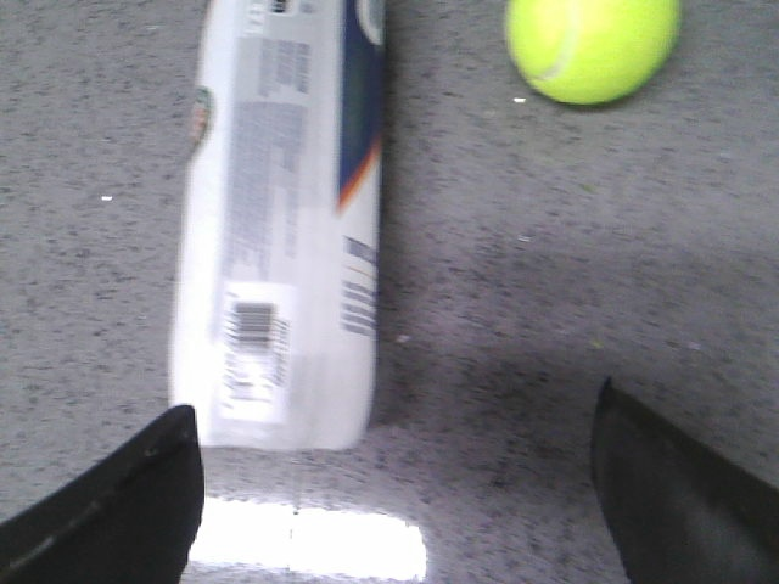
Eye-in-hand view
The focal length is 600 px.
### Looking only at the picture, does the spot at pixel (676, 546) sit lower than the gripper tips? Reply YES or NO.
YES

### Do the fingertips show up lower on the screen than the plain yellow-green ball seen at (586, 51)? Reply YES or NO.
YES

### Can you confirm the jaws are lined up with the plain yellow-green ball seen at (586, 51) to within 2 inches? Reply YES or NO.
NO

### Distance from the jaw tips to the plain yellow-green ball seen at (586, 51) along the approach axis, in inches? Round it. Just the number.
6

